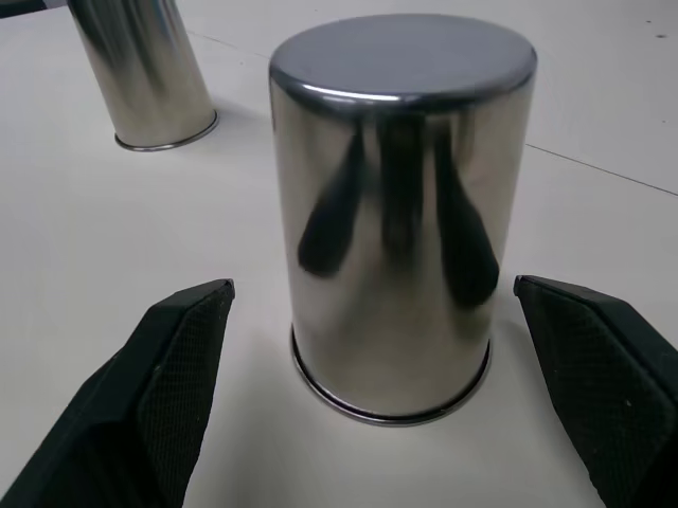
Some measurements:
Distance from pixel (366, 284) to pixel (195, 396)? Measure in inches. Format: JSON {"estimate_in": 1.5}
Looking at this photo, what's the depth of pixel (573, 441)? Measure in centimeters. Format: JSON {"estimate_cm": 7.7}
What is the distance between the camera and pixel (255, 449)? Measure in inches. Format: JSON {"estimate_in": 3.9}
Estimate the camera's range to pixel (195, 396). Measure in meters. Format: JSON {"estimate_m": 0.075}
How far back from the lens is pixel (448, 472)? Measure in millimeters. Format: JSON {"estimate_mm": 94}
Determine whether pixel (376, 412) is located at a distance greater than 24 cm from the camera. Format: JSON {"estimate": false}
